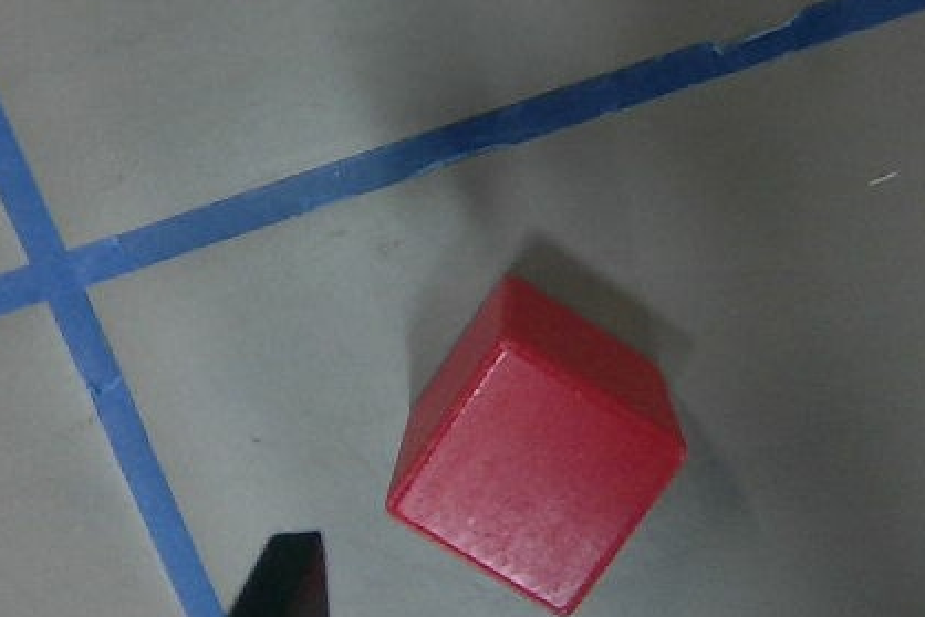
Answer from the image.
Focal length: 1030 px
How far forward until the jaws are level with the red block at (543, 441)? ~5.9 cm
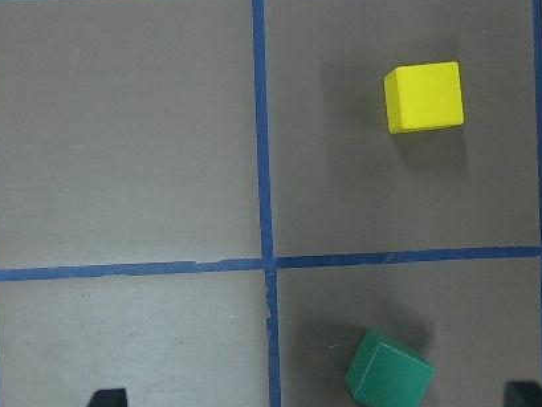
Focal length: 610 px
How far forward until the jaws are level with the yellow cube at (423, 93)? ~33.3 cm
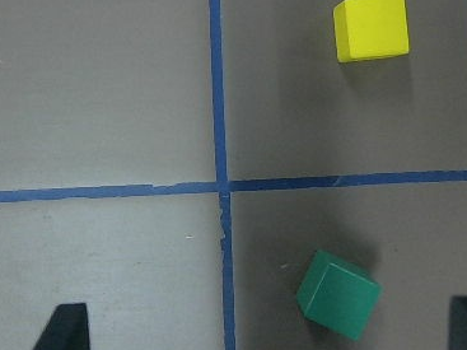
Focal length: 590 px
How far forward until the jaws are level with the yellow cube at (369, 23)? ~33.5 cm
